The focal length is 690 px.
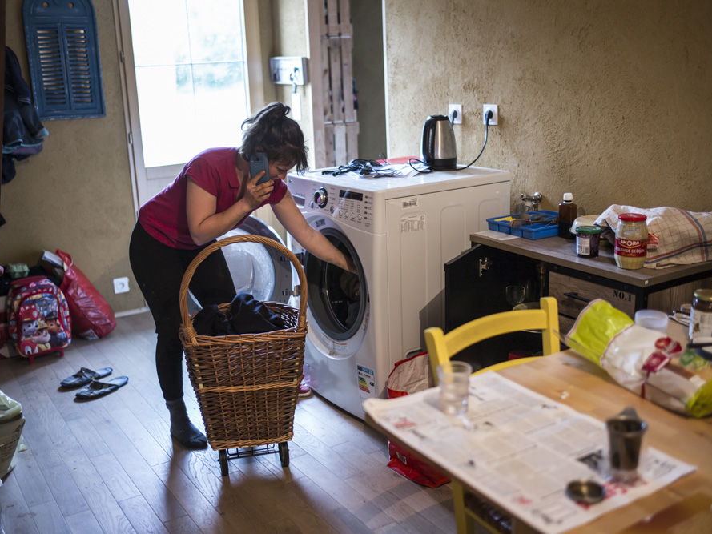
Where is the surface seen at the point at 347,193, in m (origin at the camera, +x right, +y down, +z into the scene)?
(-0.03, -0.28, 2.62)

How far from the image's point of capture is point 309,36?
164 inches

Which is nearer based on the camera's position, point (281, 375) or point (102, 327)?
point (281, 375)

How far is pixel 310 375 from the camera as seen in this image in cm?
312

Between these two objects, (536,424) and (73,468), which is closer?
(536,424)

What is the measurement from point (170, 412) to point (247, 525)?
72 centimetres

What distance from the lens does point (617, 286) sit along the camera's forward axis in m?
2.09

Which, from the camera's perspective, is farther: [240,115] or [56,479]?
[240,115]

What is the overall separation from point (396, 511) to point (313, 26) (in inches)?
118

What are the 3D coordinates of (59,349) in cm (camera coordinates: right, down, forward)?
(-159, 44, 367)

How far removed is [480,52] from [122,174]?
230 cm

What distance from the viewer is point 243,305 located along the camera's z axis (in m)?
2.45

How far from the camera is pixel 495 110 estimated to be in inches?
120

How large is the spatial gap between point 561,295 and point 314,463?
108 cm

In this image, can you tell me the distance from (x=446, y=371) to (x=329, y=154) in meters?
3.33

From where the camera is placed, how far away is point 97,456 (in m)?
2.65

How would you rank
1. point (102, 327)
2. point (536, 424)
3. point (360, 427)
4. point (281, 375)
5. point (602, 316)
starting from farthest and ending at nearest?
point (102, 327), point (360, 427), point (281, 375), point (602, 316), point (536, 424)

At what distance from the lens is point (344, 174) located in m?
2.90

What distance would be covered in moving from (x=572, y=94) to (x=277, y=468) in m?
1.82

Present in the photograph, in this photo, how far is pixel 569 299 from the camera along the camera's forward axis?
2276mm

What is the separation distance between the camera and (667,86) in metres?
2.40

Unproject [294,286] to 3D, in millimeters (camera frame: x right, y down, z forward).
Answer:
(-275, 86, 3065)

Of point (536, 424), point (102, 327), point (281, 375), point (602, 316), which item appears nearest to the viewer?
point (536, 424)
